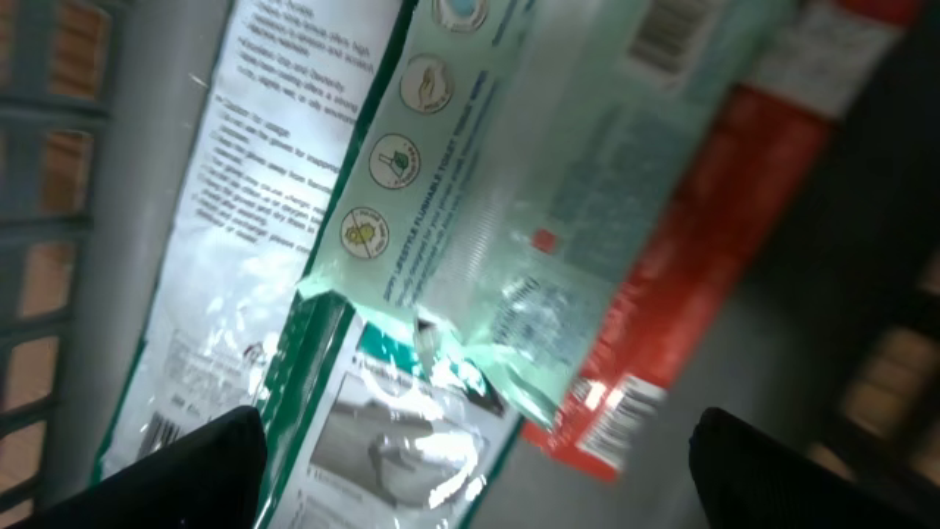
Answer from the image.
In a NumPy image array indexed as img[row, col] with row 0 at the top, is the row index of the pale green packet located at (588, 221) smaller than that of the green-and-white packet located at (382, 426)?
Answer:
yes
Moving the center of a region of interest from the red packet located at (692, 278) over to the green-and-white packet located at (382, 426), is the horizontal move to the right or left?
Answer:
left
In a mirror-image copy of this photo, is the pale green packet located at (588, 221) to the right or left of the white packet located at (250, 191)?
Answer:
left
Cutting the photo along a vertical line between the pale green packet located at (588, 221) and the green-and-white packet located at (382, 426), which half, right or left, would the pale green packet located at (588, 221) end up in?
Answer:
right
